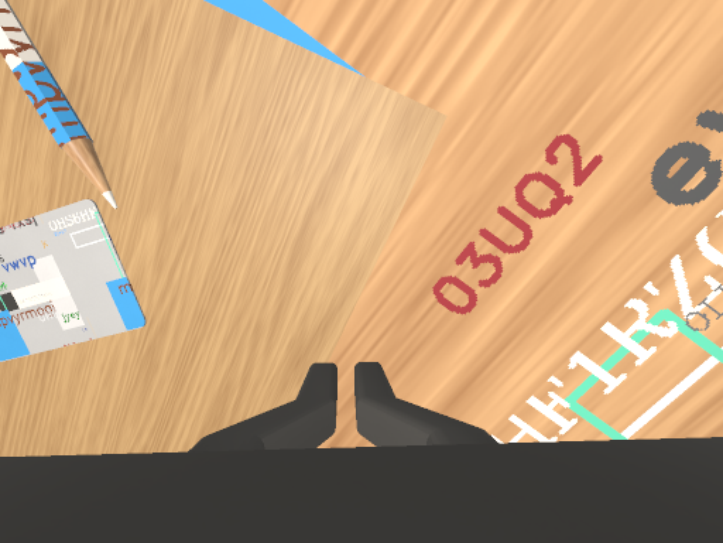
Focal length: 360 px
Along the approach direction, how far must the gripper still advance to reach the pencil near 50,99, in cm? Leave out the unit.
2.0
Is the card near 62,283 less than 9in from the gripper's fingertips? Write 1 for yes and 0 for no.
1
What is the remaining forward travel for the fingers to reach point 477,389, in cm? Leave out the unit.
1.6
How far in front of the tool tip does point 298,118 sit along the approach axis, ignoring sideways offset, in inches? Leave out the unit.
0.6
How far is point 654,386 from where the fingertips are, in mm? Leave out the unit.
111
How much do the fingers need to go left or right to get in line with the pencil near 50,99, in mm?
99 left
